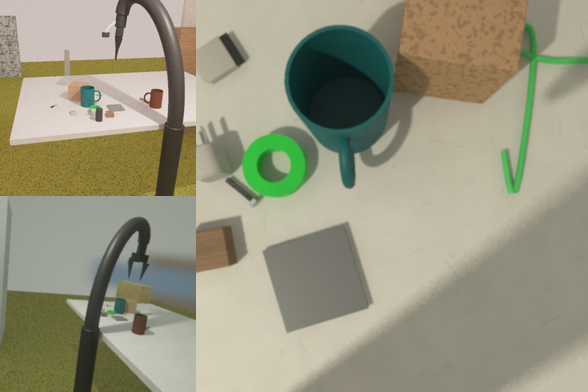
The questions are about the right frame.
Which is at a greater distance from the camera, the box at pixel (459, 47) or the bolt at pixel (243, 192)?
the bolt
Checking: how far is the mug at pixel (341, 90) from my camera right now (meters)?
roughly 0.369 m
Work out how far the charger at pixel (207, 159) is from the camera's viewpoint. I need it in meters.
roughly 0.331 m
Guess how far the block at pixel (209, 249) is from the lens. I need it in meters.
roughly 0.340 m
Does the tile at pixel (315, 279) sit beyond the 0.2 m mark from the camera? True or false?
true
